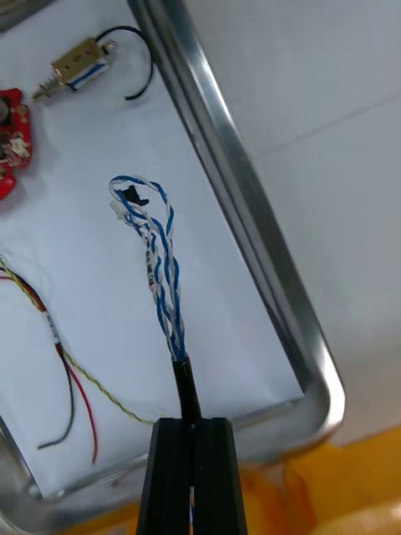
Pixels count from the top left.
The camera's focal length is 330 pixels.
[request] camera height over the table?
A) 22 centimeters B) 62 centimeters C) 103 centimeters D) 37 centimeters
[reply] A
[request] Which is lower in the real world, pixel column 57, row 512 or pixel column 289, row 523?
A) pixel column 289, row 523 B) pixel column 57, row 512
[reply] B
